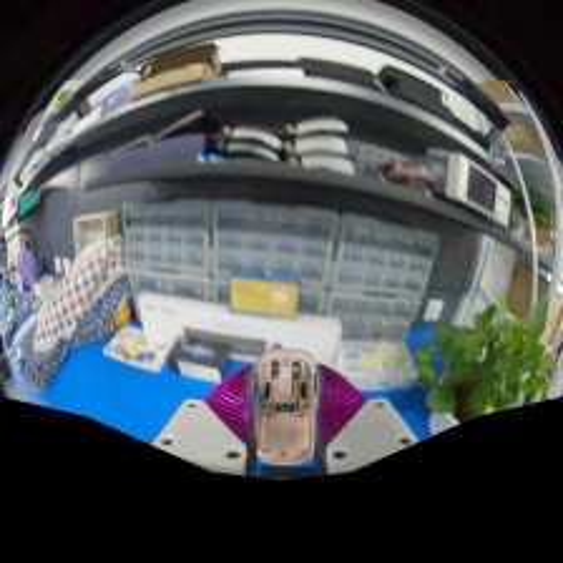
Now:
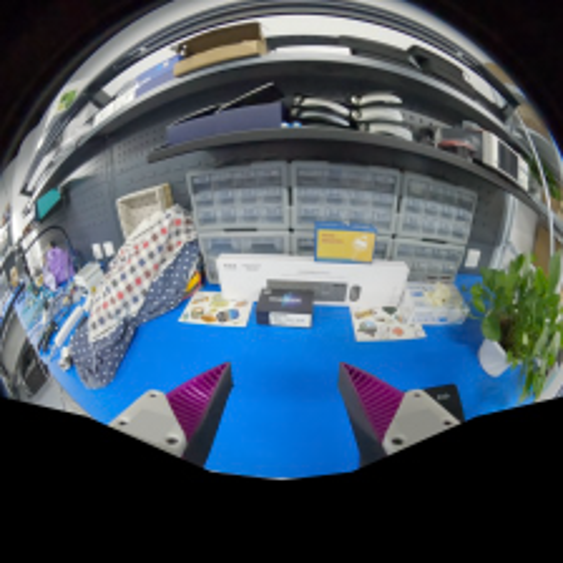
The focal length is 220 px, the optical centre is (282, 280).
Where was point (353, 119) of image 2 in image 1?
[284, 152]
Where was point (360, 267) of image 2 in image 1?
[281, 323]
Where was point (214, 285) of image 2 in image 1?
[143, 323]
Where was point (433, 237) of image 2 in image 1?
[378, 290]
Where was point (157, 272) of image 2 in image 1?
[89, 301]
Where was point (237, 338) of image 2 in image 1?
[150, 380]
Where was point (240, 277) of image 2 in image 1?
[158, 320]
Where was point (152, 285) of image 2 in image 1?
[84, 312]
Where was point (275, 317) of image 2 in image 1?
[184, 368]
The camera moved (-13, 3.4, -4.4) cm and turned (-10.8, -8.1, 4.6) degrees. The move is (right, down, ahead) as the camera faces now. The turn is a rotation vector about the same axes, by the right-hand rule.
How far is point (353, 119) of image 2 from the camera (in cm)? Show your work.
In image 1: (284, 152)
Lens distortion: too large to triangulate
Depth by eye ~ 38.8 cm
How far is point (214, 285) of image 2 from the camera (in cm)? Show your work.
In image 1: (143, 323)
Lens distortion: too large to triangulate
Depth by eye ~ 74.1 cm
